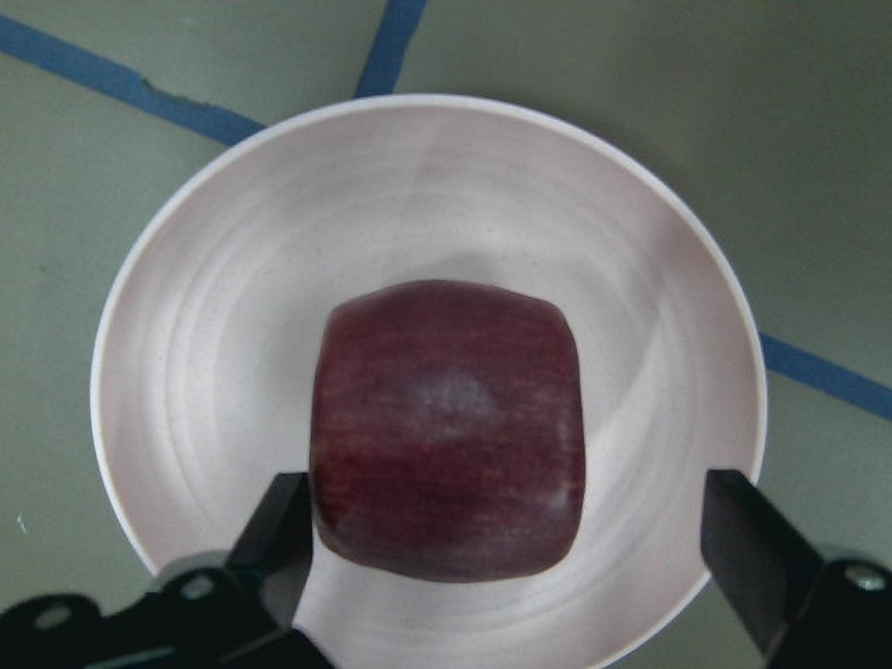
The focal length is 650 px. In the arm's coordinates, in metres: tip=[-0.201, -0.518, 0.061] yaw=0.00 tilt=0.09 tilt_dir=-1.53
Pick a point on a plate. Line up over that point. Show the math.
Plate: pixel (354, 198)
Spot straight below the gripper: (504, 490)
Error right in the image ≈ -0.040 m
Error up in the image ≈ 0.066 m
Image right, in the arm's axes = (cos(yaw), sin(yaw)) = (cos(0.00), sin(0.00)) = (1.000, 0.000)
Image up, in the arm's axes = (-sin(yaw), cos(yaw)) = (0.000, 1.000)
Move = error right · image right + error up · image up = -0.040 · (1.000, 0.000) + 0.066 · (0.000, 1.000) = (-0.040, 0.066) m
New position = tip + move = (-0.201, -0.518) + (-0.040, 0.066) = (-0.241, -0.452) m
Length of the move = √((-0.040)² + 0.066²) = 0.077 m
Lined up to begin with (within 0.02 m)? 0.077 ≥ 0.02, so no
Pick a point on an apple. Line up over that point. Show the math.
Apple: pixel (448, 446)
Spot straight below the gripper: (504, 490)
Error right in the image ≈ -0.013 m
Error up in the image ≈ 0.022 m
Image right, in the arm's axes = (cos(yaw), sin(yaw)) = (cos(0.00), sin(0.00)) = (1.000, 0.000)
Image up, in the arm's axes = (-sin(yaw), cos(yaw)) = (0.000, 1.000)
Move = error right · image right + error up · image up = -0.013 · (1.000, 0.000) + 0.022 · (0.000, 1.000) = (-0.013, 0.022) m
New position = tip + move = (-0.201, -0.518) + (-0.013, 0.022) = (-0.214, -0.496) m
Length of the move = √((-0.013)² + 0.022²) = 0.026 m
Lined up to begin with (within 0.02 m)? 0.026 ≥ 0.02, so no
